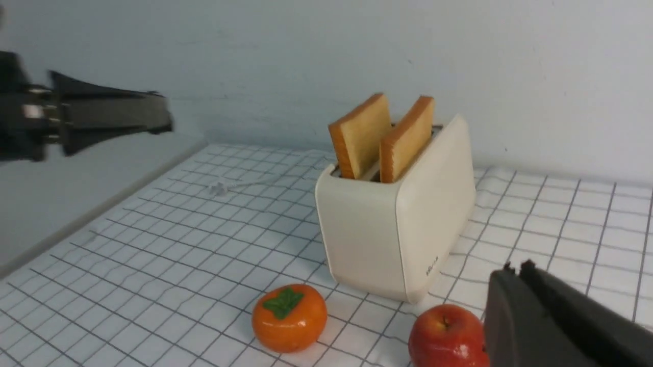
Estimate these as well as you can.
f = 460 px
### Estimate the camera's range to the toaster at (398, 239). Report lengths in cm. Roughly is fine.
Approximately 49 cm

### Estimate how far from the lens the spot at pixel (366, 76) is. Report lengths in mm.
Approximately 868 mm

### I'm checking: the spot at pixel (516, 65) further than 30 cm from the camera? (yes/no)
Yes

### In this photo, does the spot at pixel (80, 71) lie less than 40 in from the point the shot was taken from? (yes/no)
No

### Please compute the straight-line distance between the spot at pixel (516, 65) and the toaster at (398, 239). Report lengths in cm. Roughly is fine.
Approximately 37 cm

